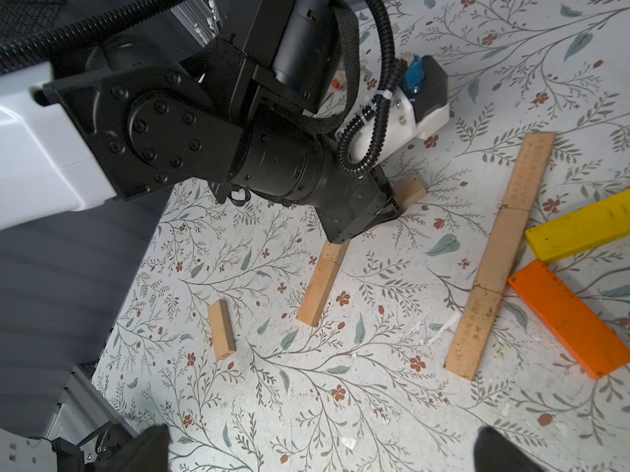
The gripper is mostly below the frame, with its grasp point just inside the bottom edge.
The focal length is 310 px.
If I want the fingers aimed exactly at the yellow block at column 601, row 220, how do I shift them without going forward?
Shift it 22.2 cm to the right and 1.0 cm up.
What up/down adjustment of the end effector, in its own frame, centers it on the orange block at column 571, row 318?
The TCP, moving up or down in the gripper's frame to center on the orange block at column 571, row 318, needs to go 5.0 cm down.
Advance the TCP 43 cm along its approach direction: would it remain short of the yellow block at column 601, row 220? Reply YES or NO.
NO
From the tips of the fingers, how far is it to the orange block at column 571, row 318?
It's 23.9 cm.
